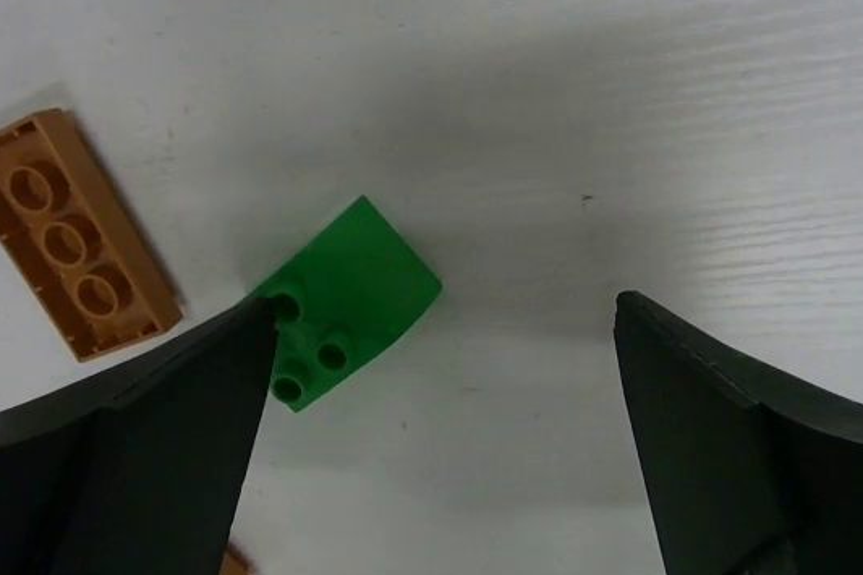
So is the brown-orange lego at [33, 178] left of the fingers, or right of them? -> The answer is left.
What's the left-right separation from the fingertips to the green lego at [353, 292] in cm? -> Should be 2.2 centimetres to the left.
Going 1.8 centimetres along the direction the fingers point: short of the brown-orange lego at [33, 178] still? Reply YES or NO. -> YES
How far forward must the end effector still travel before its fingertips draw level with the green lego at [353, 292] in cm? -> Still 0.5 centimetres.
